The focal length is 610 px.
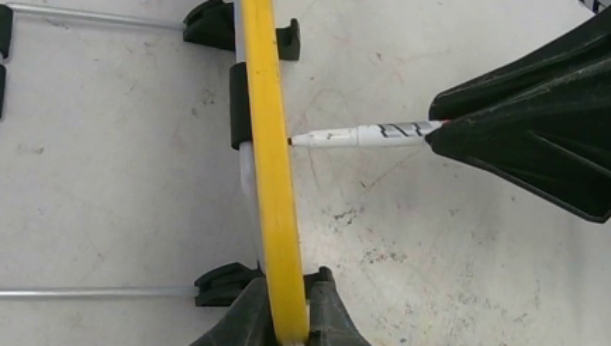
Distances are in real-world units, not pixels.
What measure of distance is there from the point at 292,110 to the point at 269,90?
27.3 cm

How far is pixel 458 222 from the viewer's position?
39.7cm

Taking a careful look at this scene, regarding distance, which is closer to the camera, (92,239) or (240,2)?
(240,2)

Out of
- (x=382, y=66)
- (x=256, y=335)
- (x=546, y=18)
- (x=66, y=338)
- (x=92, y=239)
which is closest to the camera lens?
(x=256, y=335)

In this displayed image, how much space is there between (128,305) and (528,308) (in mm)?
255

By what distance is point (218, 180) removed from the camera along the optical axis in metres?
0.335

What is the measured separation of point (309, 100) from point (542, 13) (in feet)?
0.931

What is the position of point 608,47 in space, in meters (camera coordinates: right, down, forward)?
(0.119, -0.049, 0.240)

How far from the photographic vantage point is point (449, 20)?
1.598 ft

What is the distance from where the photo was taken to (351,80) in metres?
0.412

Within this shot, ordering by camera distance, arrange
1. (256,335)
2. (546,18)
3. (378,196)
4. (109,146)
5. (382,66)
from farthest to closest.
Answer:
(546,18)
(382,66)
(378,196)
(109,146)
(256,335)

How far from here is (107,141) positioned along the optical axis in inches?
12.48

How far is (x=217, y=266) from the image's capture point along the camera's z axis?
31.2cm

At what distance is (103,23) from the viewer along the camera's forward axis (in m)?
0.348

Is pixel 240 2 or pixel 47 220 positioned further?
pixel 47 220

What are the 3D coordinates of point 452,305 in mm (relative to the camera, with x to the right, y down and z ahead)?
(90, 81, 365)

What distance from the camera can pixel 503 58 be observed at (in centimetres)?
49.6

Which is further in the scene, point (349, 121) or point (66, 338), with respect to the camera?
point (349, 121)

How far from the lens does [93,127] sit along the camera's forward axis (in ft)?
1.039

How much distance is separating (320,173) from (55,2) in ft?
0.571

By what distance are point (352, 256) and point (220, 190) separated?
8.5 cm

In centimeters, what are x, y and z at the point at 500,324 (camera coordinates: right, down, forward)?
(12.3, 9.6, 37.5)

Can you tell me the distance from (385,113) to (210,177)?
138 mm
